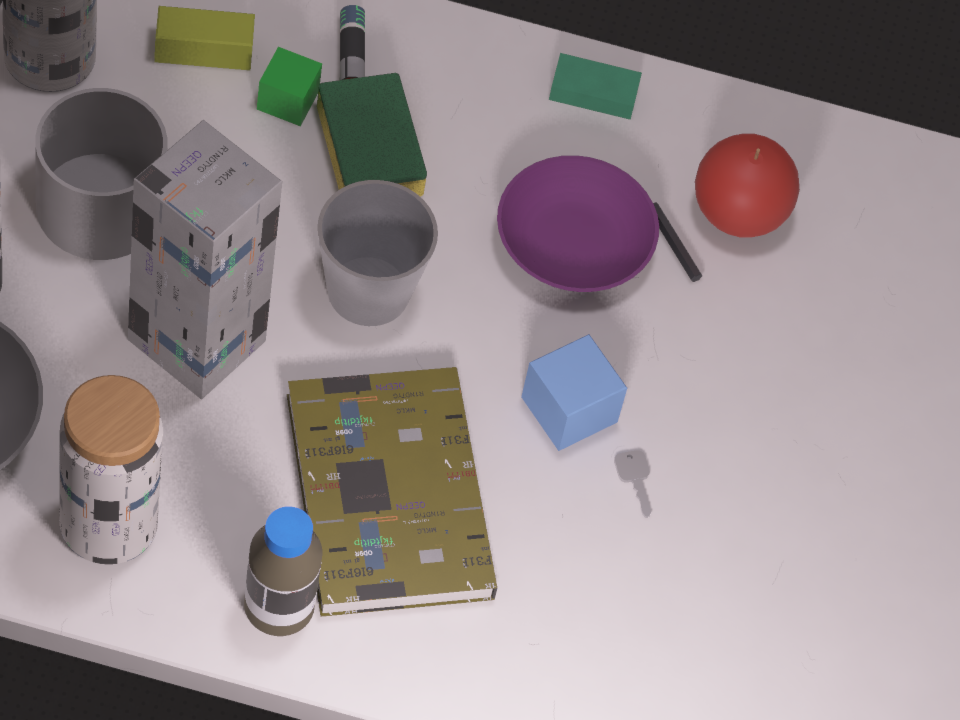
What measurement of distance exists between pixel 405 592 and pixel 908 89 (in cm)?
159.5

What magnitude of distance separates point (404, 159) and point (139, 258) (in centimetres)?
25.0

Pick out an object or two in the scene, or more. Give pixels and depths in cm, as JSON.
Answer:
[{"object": "book", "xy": [391, 491], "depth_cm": 224.4}, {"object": "block", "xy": [595, 86], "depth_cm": 243.8}]

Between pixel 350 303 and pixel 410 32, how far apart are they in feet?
0.861

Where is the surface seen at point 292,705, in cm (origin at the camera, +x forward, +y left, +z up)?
(218.7, 12.2, -22.5)

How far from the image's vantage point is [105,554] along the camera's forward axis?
2.195m

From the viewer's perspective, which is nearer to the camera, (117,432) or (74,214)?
(117,432)

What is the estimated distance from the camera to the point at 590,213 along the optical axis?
239.6 centimetres

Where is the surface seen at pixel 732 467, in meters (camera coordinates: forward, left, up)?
(2.304, -0.173, -0.074)

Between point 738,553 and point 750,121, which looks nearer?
point 738,553

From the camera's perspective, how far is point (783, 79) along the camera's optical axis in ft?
11.932

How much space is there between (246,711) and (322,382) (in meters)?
0.959

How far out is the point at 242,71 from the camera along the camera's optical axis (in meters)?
2.432

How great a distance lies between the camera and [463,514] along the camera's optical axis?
88.24 inches

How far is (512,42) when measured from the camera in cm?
247.2

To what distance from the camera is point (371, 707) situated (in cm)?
218.1

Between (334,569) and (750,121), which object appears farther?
(750,121)

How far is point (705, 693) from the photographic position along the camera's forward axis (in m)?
2.213
